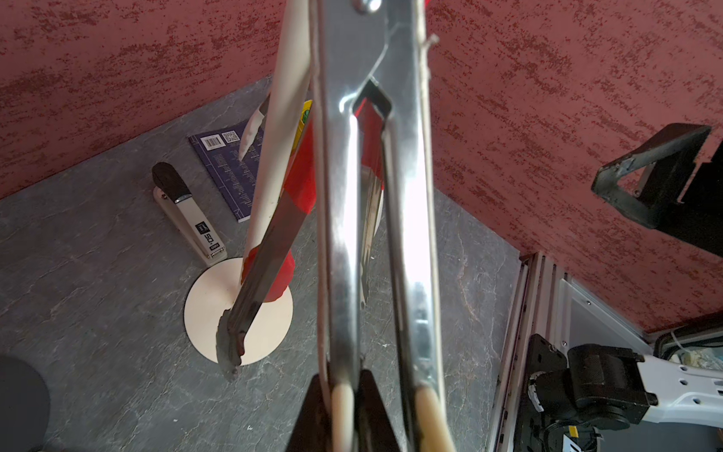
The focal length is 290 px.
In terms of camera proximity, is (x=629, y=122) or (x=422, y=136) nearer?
(x=422, y=136)

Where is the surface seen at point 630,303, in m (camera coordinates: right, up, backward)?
(0.590, -0.160, -0.689)

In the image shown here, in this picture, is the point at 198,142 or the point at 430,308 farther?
the point at 198,142

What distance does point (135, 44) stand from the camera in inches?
14.75

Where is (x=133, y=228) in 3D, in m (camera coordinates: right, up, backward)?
(-0.322, -0.003, -0.386)

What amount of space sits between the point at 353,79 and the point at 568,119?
2.067ft

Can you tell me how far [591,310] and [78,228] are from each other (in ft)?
3.123

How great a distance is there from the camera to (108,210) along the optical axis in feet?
1.262

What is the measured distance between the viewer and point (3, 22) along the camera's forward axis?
10.19 inches

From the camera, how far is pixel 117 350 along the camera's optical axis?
31.4cm

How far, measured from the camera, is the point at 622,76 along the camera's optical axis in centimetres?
48.4

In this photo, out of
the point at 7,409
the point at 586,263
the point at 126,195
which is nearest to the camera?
the point at 7,409

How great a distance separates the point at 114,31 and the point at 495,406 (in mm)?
731

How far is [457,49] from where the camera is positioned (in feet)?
1.855

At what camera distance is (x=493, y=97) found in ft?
1.915

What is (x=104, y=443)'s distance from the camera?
10.83 inches

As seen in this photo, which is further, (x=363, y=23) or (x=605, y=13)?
(x=605, y=13)

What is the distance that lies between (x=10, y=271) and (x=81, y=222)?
0.082 meters

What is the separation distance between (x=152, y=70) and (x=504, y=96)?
612 millimetres

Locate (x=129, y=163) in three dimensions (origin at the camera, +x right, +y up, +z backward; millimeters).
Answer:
(-368, 93, -431)

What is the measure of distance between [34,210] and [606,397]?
2.491ft

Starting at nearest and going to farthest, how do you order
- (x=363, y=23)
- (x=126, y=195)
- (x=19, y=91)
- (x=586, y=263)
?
1. (x=363, y=23)
2. (x=19, y=91)
3. (x=126, y=195)
4. (x=586, y=263)

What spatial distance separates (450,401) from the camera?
1.460ft
